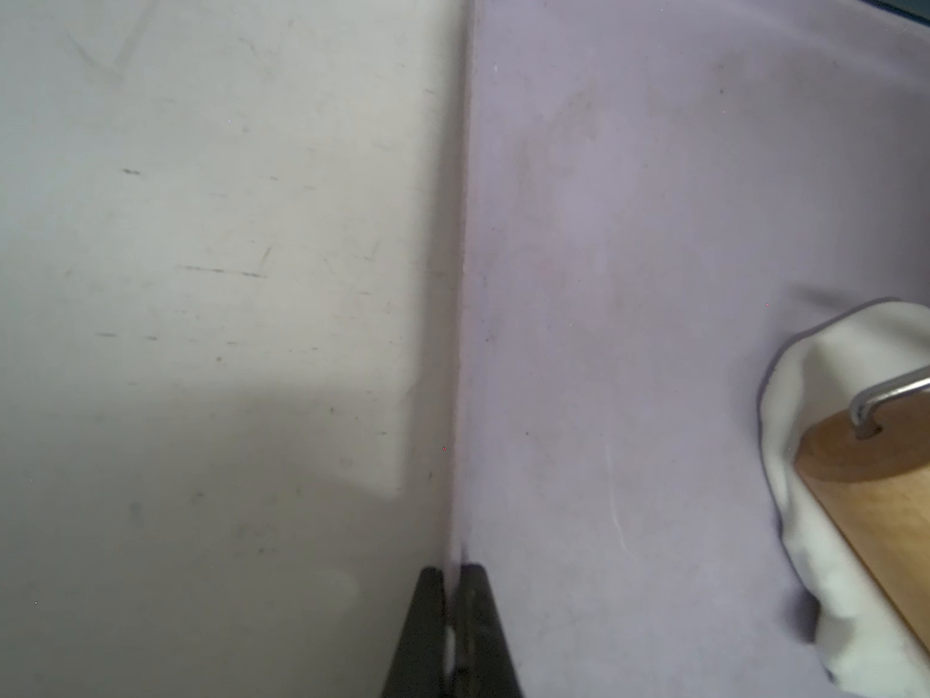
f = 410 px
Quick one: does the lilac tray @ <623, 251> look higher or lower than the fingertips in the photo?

higher

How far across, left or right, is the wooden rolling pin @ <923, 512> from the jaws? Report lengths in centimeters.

11.2 centimeters to the right

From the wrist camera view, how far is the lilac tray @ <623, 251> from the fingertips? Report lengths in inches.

about 3.8 inches

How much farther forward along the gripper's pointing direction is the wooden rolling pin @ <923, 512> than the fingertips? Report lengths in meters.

about 0.006 meters

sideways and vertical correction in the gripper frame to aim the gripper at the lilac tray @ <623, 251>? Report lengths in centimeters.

5.2 centimeters to the right / 6.0 centimeters up

